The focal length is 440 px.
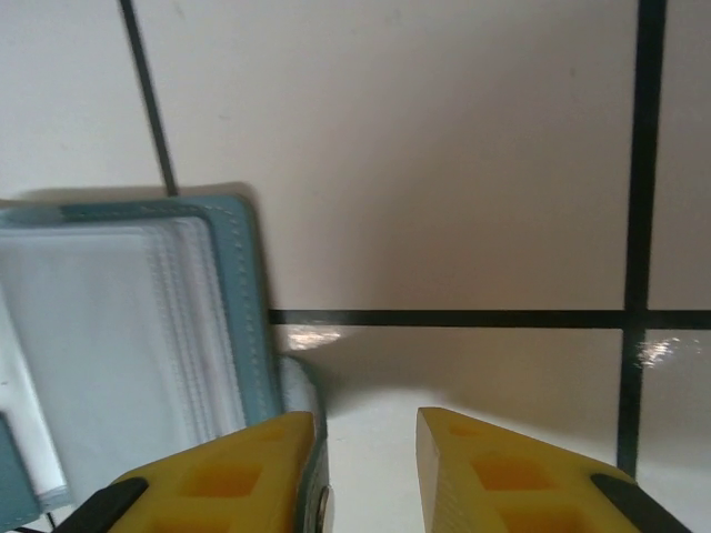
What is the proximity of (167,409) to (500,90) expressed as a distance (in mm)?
110

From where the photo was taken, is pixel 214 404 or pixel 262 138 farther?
pixel 214 404

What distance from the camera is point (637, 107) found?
0.07 m

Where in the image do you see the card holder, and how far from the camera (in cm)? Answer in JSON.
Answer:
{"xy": [247, 299], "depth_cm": 10.5}

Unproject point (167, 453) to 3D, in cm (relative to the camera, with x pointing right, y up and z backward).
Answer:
(-5.2, -5.1, -12.1)

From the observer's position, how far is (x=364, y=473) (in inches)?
4.57

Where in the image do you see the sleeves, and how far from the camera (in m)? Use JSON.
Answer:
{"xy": [111, 344], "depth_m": 0.115}

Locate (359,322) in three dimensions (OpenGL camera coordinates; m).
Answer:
(0.001, -0.012, -0.102)

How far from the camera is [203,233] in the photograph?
10.1 cm

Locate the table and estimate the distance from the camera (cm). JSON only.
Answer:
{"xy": [444, 144], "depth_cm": 8.4}

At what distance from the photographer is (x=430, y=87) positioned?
0.08 m

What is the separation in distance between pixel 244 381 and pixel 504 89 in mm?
89

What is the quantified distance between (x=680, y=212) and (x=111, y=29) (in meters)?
0.12

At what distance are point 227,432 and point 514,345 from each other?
78mm

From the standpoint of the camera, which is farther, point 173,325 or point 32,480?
point 32,480

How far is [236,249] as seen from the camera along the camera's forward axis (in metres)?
0.10

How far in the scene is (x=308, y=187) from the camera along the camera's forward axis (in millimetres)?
95

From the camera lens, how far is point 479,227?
8.7cm

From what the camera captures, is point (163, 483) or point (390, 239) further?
point (390, 239)

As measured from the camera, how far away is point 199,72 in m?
0.10
